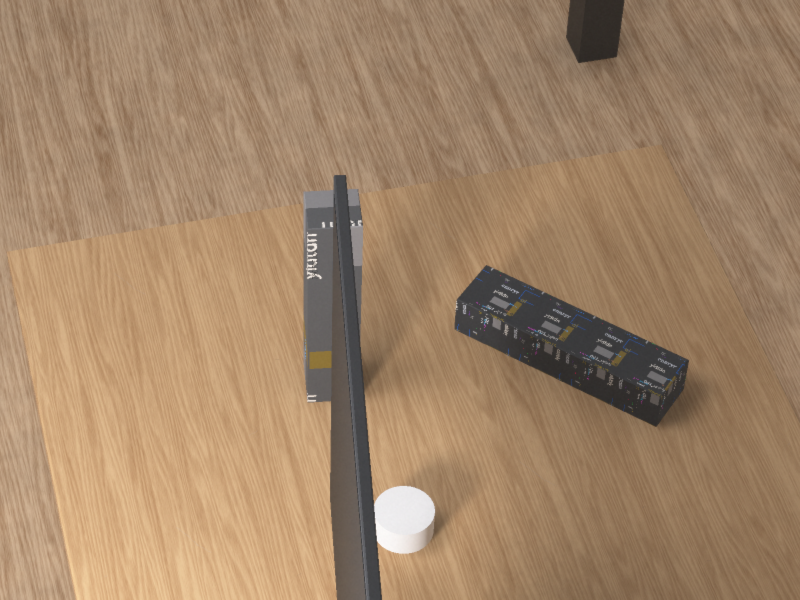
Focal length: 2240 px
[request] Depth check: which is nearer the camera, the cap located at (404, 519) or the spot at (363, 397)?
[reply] The spot at (363, 397).
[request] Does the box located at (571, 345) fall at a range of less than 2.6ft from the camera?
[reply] No.
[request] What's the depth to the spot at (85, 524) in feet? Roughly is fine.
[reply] 6ft.
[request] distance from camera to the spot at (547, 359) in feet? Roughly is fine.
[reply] 6ft.
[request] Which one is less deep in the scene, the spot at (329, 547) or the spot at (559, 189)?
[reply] The spot at (329, 547).
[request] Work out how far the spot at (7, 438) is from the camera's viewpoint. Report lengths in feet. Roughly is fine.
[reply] 10ft.
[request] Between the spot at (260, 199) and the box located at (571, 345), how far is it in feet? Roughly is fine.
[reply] 5ft.
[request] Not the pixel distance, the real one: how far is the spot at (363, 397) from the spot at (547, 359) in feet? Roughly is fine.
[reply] 2ft.
